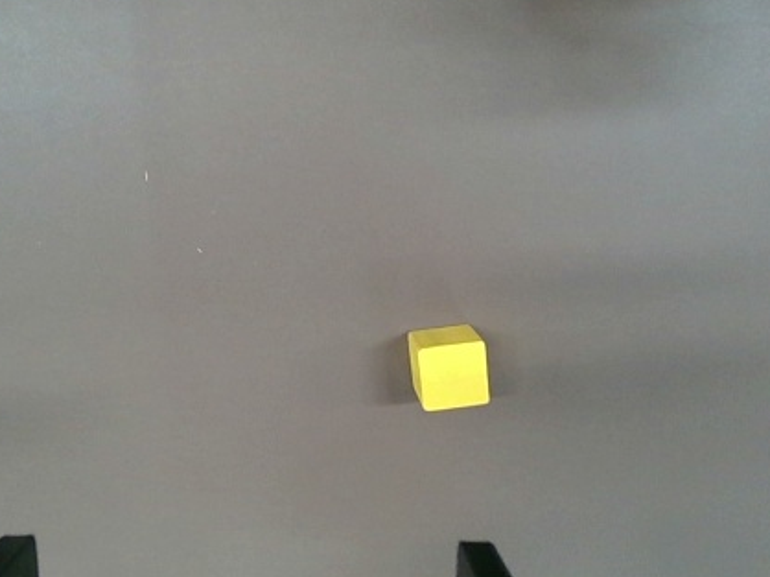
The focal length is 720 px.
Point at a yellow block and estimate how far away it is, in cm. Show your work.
Location: (448, 367)
Edge pixels: (444, 328), (455, 408)
Span in pixels = sqrt((455 - 444)^2 + (408 - 328)^2) = 81 px
Real span ≈ 6.1 cm
Distance from the camera = focal length * real span / span in pixels = 720 * 6.1 / 81 = 54.2 cm
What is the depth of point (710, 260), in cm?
54.6
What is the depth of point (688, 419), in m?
0.578
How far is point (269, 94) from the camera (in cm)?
51.7
